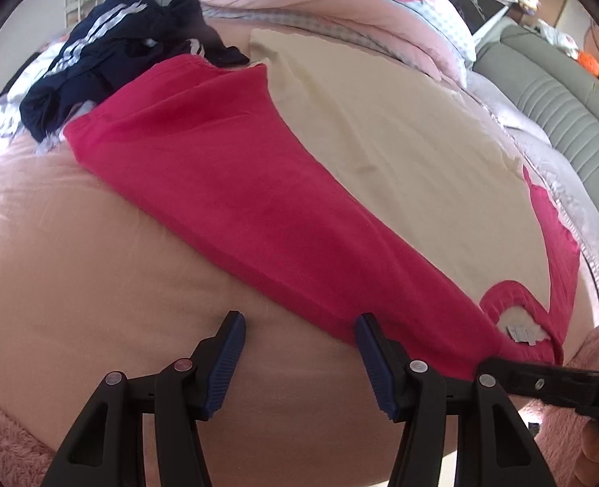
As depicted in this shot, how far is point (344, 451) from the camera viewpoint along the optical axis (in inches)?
3.59

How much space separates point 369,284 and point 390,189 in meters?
0.097

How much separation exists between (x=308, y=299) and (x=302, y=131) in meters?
0.146

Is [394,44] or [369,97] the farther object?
[394,44]

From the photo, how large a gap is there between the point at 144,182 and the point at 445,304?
0.202 metres

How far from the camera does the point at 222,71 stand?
192mm

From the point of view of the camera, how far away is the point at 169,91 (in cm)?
17.2

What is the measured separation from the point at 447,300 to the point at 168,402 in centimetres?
13.9

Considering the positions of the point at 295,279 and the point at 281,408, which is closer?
the point at 281,408

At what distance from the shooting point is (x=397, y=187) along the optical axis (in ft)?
0.629

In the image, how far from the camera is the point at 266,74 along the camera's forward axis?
0.204 metres

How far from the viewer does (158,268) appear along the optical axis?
0.122 metres

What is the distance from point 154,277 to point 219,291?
0.038m

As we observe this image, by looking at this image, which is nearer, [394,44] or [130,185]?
[130,185]

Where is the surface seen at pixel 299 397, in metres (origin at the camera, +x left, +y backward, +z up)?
(0.000, -0.104, -0.074)

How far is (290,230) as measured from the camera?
135 millimetres

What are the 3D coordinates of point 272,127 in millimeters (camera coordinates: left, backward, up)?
(22, -183, 92)

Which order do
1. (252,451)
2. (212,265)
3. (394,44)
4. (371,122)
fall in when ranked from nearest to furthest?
(252,451) → (212,265) → (371,122) → (394,44)

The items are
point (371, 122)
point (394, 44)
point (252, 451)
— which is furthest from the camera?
point (394, 44)

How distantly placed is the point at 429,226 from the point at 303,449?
175 millimetres

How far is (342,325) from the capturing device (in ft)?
0.399

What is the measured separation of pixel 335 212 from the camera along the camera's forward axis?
13.8cm

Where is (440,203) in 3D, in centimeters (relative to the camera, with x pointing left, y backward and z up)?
(-12.7, -19.8, 3.7)
